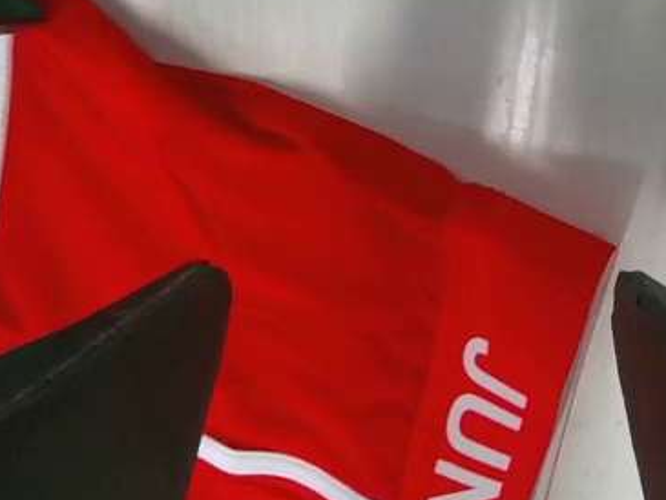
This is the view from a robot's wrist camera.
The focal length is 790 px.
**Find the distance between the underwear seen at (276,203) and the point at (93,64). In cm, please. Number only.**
5.5

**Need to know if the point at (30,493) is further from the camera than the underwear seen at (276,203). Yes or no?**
No

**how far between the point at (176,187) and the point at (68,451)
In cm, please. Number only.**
12.4

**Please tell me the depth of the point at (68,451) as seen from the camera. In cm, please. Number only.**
9.5

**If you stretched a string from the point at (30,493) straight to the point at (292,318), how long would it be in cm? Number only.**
13.1

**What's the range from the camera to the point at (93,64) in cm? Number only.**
19.9

